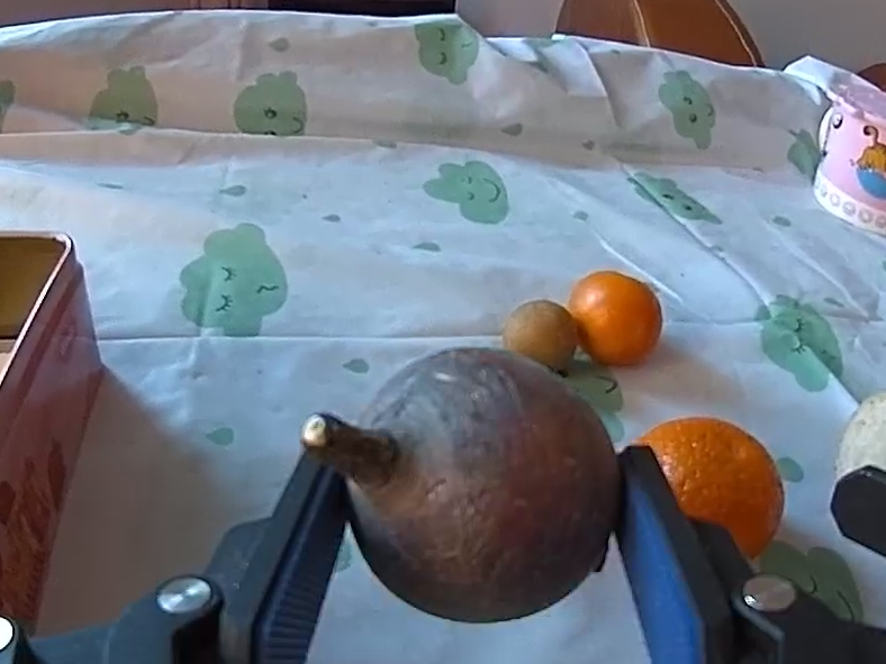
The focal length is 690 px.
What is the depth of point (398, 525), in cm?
9.8
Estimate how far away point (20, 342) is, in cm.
14.1
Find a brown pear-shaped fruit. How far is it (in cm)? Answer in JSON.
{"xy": [485, 488], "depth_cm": 9.6}
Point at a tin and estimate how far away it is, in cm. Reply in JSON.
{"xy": [35, 420], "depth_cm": 14.4}
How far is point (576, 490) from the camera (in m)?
0.101
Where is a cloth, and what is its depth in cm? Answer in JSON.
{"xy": [383, 218], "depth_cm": 32.6}
